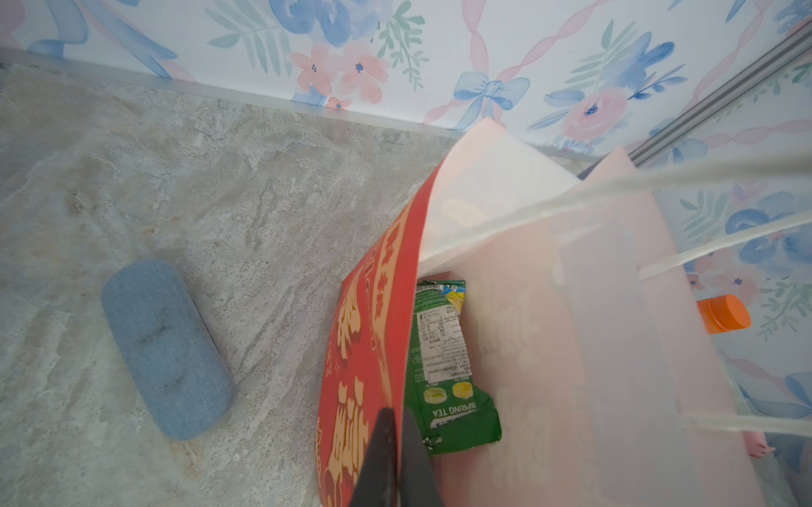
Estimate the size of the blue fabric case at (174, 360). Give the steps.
True size: about 15.7 cm
Endpoints: (127, 267), (208, 428)
Size in the image = sqrt((208 - 127)^2 + (428 - 267)^2) = 180 px
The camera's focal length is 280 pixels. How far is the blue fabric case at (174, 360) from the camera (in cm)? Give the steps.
Distance from the camera = focal length * true size / size in the image = 280 * 15.7 / 180 = 24.4 cm
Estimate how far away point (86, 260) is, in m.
0.279
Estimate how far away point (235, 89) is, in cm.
42.6
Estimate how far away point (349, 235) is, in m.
0.387
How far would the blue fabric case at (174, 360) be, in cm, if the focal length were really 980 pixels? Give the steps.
Distance from the camera = focal length * true size / size in the image = 980 * 15.7 / 180 = 85.5 cm
